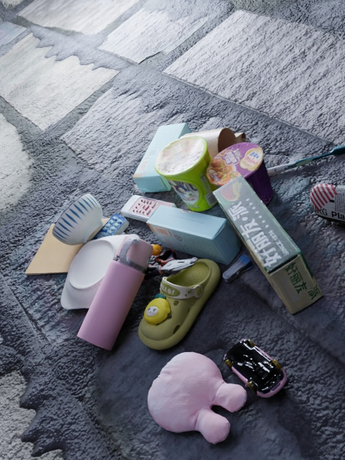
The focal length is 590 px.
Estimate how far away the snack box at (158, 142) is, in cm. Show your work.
Edges: (171, 124), (148, 192)
True span ~ 16.1 cm
Span in the image = sqrt((171 - 148)**2 + (192 - 124)**2) = 72 px
Distance = focal length * true span / span in the image = 590 * 16.1 / 72 = 131.9 cm
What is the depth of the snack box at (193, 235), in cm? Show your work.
Edges: (146, 221), (240, 247)
True span ~ 18.1 cm
Span in the image = sqrt((240 - 146)**2 + (247 - 221)**2) = 98 px
Distance = focal length * true span / span in the image = 590 * 18.1 / 98 = 109.0 cm
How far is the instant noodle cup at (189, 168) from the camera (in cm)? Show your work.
Edges: (192, 135), (192, 211)
True span ~ 15.0 cm
Span in the image = 211 - 135 = 76 px
Distance = focal length * true span / span in the image = 590 * 15.0 / 76 = 116.4 cm
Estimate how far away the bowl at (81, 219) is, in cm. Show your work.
Edges: (97, 200), (59, 241)
True span ~ 11.6 cm
Span in the image = sqrt((97 - 59)**2 + (241 - 200)**2) = 56 px
Distance = focal length * true span / span in the image = 590 * 11.6 / 56 = 122.2 cm
